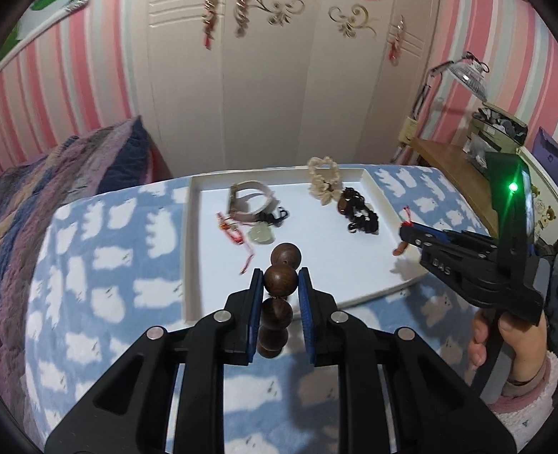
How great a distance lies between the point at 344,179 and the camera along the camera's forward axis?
41.6 cm

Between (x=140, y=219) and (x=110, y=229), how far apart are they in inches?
2.37

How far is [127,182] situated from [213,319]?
843 millimetres

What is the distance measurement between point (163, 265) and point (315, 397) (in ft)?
0.83

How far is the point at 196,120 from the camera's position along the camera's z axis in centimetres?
90.3

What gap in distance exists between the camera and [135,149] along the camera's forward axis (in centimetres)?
78.1

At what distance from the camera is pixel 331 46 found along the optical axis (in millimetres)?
755

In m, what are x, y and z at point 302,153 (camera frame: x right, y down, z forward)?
(0.135, -0.423, 1.223)

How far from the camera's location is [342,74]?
2.869ft

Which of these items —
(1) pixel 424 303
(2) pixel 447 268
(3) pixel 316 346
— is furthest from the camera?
(1) pixel 424 303

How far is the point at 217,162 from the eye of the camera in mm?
1119

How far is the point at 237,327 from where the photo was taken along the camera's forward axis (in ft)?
0.24

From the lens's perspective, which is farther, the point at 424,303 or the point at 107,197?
the point at 107,197

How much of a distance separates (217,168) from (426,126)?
4.407ft

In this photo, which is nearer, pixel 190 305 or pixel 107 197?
pixel 190 305

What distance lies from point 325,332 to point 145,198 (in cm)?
37.7

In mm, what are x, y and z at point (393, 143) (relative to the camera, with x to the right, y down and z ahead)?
(791, -571, 1294)

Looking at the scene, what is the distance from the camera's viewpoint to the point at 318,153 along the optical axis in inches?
48.96

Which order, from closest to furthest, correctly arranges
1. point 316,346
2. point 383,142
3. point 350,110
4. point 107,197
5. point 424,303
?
point 316,346 < point 424,303 < point 107,197 < point 350,110 < point 383,142

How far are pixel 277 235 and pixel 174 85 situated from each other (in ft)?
2.88

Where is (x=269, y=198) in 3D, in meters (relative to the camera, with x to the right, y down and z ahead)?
(-0.015, -0.044, 0.339)

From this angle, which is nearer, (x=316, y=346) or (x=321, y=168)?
(x=316, y=346)

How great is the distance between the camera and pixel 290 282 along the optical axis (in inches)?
4.45
